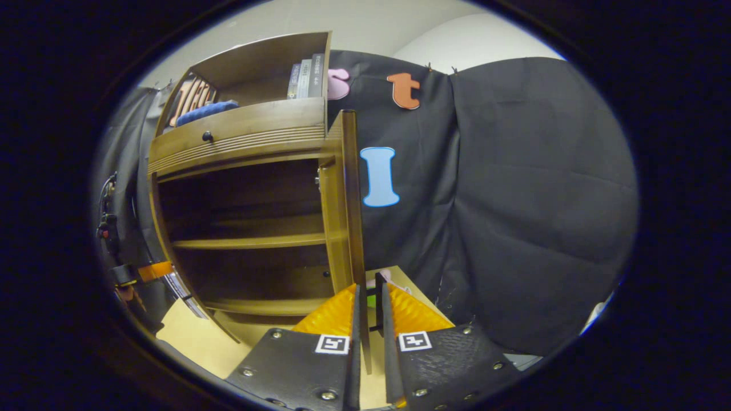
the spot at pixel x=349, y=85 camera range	75.3cm.
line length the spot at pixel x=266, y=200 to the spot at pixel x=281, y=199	6.8cm.
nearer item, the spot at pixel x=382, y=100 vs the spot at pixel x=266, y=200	The spot at pixel x=266, y=200.
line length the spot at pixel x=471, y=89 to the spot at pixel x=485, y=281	120.6cm.
